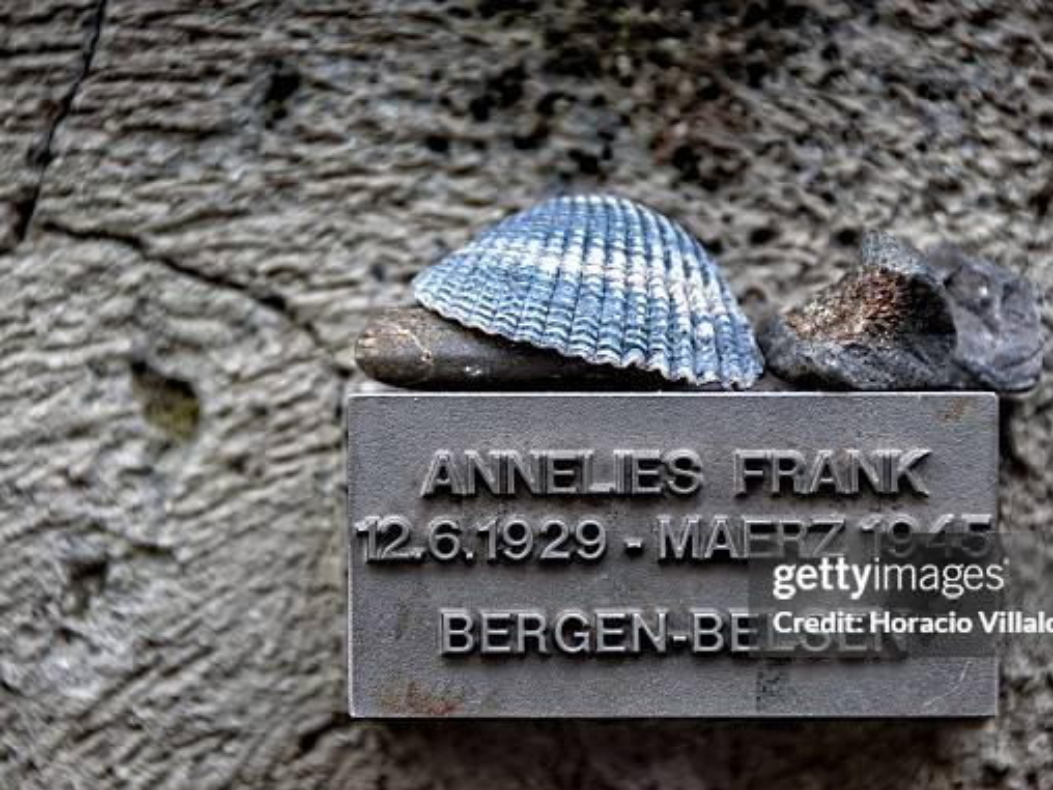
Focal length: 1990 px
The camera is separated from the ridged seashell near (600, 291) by 30cm.
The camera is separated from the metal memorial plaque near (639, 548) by 31cm.
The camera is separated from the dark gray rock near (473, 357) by 30cm.
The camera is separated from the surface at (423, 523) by 30cm.
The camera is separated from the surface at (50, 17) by 34cm.
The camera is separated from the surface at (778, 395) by 31cm.
